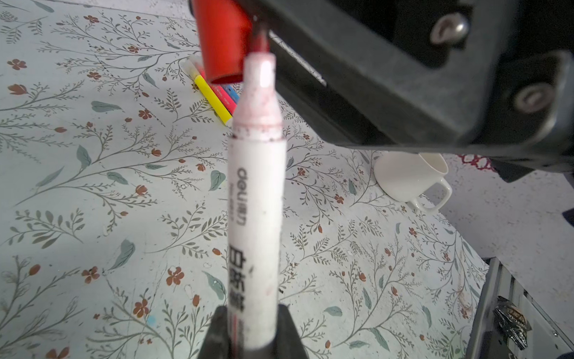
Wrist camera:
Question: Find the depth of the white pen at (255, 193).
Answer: about 2.3 inches

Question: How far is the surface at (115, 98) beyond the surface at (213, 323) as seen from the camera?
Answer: about 8.4 inches

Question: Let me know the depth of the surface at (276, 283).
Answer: about 2.6 inches

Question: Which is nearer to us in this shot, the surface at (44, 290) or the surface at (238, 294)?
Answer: the surface at (238, 294)

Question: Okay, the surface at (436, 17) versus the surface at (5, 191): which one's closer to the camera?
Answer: the surface at (436, 17)

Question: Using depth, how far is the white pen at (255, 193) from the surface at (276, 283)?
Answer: about 1.0 inches

